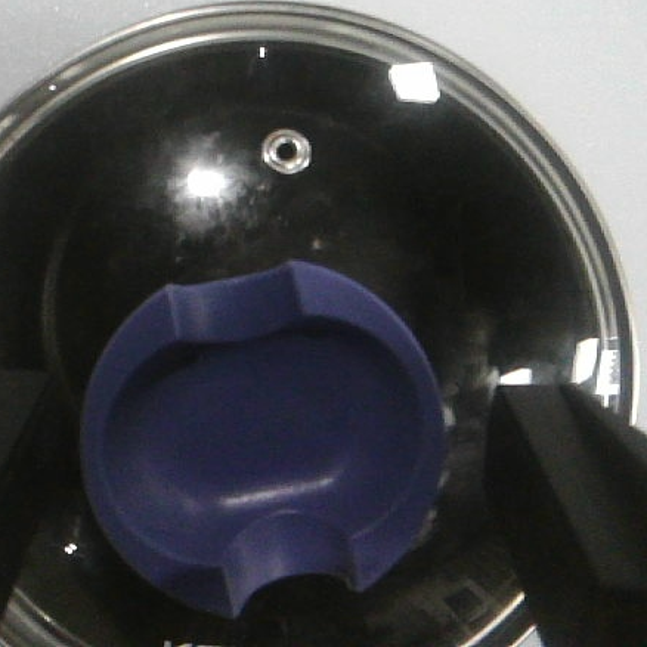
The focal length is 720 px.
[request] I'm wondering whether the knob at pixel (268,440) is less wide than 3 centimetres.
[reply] Nope
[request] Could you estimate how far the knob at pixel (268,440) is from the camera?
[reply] About 12.1 centimetres
